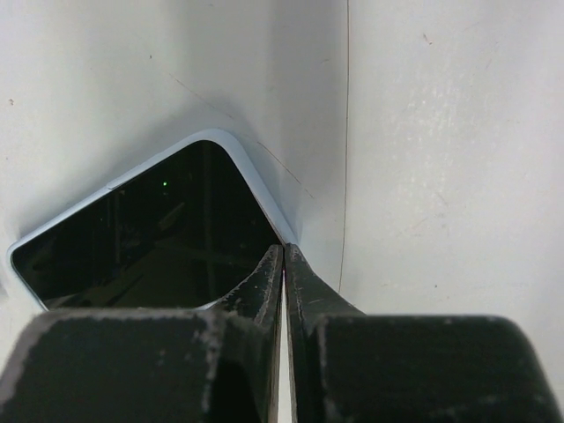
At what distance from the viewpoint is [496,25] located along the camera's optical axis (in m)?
0.118

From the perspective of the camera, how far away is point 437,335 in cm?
3.3

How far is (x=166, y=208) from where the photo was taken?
0.517ft

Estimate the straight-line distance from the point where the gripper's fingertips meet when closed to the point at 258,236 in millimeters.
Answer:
12

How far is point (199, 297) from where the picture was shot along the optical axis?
0.570 ft

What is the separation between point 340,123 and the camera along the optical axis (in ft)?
0.460

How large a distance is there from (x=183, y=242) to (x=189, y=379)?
0.137 meters

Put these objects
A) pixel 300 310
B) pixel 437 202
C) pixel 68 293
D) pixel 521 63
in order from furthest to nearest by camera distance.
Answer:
pixel 68 293, pixel 437 202, pixel 521 63, pixel 300 310

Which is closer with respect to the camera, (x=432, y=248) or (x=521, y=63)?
(x=521, y=63)

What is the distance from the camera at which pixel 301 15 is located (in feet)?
0.420

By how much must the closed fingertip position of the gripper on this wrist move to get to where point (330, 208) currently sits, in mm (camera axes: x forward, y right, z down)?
(5, 22, -17)

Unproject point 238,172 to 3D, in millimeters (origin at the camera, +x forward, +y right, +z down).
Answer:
(145, -19, -16)

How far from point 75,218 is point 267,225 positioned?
0.319 feet

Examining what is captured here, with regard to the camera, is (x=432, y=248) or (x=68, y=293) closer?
(x=432, y=248)

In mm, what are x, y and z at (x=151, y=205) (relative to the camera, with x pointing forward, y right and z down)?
(159, -61, -2)

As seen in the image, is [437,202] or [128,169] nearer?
[437,202]

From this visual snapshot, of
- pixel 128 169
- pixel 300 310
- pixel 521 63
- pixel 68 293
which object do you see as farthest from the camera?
pixel 68 293

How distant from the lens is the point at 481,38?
121 millimetres

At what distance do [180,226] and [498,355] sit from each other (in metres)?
0.145

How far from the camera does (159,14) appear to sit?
137mm

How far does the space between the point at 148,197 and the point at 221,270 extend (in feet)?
0.156

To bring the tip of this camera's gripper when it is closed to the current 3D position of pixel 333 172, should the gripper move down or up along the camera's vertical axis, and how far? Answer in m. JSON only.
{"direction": "up", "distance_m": 0.033}

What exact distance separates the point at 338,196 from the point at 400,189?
1.03 inches

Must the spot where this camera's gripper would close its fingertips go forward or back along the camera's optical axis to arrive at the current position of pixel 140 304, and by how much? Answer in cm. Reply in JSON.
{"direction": "forward", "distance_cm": 3.3}

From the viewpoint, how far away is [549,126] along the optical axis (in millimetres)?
127

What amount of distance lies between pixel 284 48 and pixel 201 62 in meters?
0.035

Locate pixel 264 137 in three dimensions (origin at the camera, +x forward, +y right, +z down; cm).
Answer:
(14.8, -0.8, -3.1)
